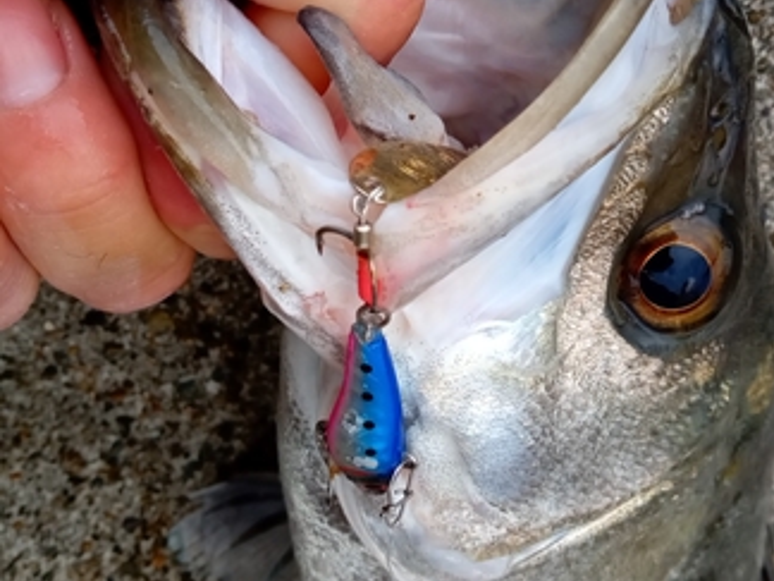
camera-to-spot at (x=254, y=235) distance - 25.8 cm
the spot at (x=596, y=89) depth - 25.6 cm
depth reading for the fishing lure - 26.5 cm
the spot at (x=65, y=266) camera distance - 30.1 cm
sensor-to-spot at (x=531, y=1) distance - 28.6 cm
